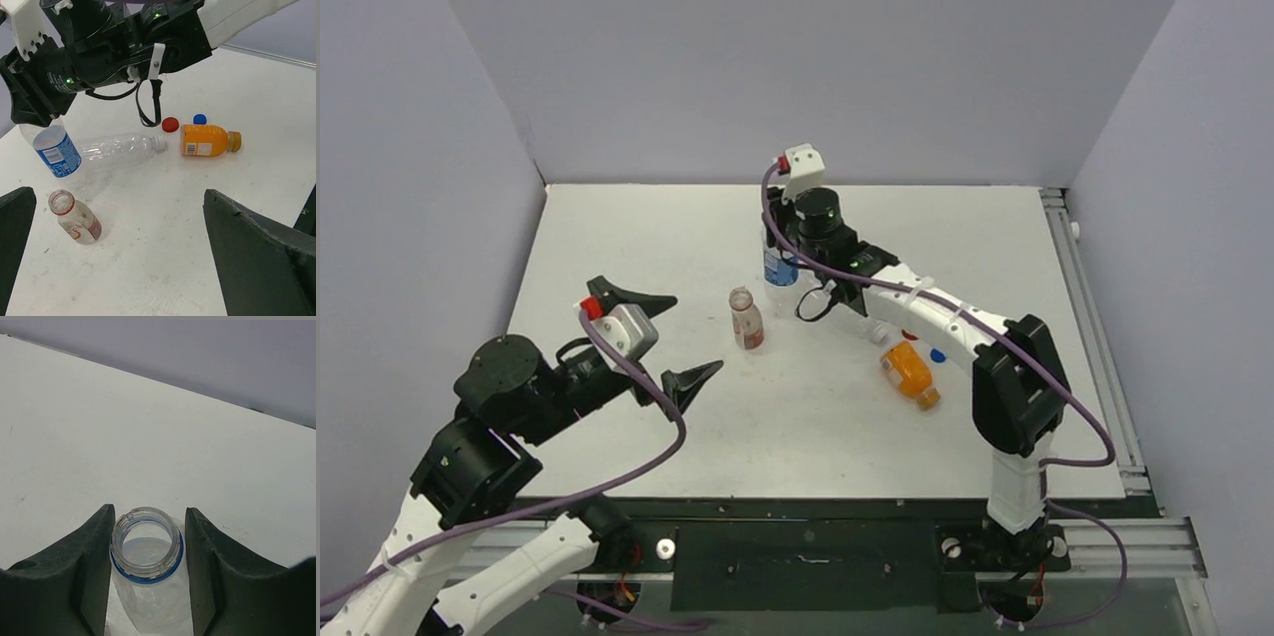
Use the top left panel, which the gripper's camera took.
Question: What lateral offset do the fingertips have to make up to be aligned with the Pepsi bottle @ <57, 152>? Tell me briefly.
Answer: Something like 11cm to the left.

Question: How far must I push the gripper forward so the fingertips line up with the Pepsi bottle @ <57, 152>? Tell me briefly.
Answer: 22cm from the fingertips.

